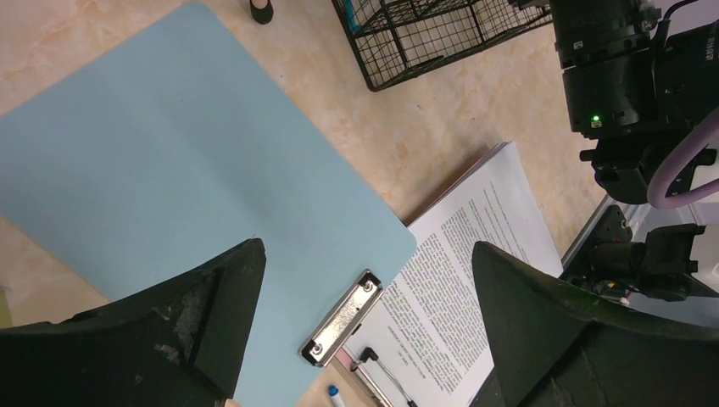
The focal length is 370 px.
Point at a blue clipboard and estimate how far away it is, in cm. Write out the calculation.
Position in the image: (169, 161)
Edges: (64, 80), (339, 297)
Size in pixels = √((339 - 64)² + (297 - 80)²) = 350 px
True size ≈ 27.9 cm
Depth = focal length × true size / size in pixels = 370 × 27.9 / 350 = 29.5 cm
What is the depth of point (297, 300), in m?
0.329
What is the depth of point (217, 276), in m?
0.105
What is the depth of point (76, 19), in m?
0.274
